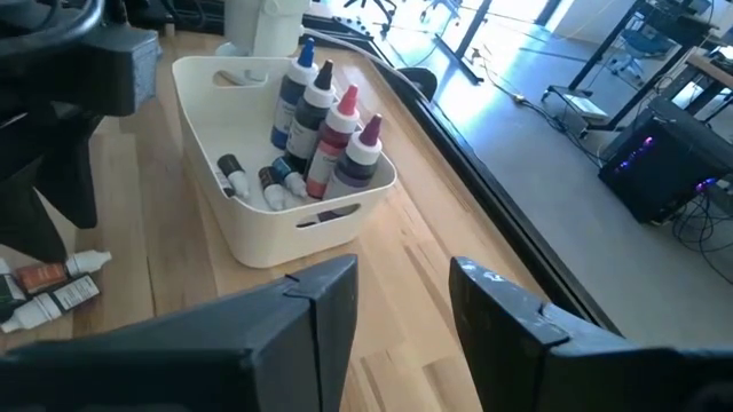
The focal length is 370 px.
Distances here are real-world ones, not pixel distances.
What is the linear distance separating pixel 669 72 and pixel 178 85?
3477mm

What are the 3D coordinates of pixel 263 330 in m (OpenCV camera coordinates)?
(-0.015, 0.017, 0.051)

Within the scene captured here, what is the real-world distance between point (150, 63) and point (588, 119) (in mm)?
3396

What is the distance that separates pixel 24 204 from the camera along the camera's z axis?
18.6cm

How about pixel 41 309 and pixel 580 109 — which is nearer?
pixel 41 309

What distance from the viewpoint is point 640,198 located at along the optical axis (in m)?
2.460

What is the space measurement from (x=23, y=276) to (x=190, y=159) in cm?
15.8

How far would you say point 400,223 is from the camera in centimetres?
40.5

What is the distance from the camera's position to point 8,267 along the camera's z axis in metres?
0.248

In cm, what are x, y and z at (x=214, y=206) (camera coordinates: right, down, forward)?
(-13.5, 0.0, 31.6)

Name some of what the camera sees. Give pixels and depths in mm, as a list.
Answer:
- white tray (288,234): 286 mm

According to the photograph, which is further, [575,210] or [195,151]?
[575,210]

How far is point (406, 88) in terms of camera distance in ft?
1.959

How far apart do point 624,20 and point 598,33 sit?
1.319 meters

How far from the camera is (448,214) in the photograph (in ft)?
1.453

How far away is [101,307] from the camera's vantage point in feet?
0.823

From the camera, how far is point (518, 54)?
3824mm

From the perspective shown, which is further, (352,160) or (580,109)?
(580,109)
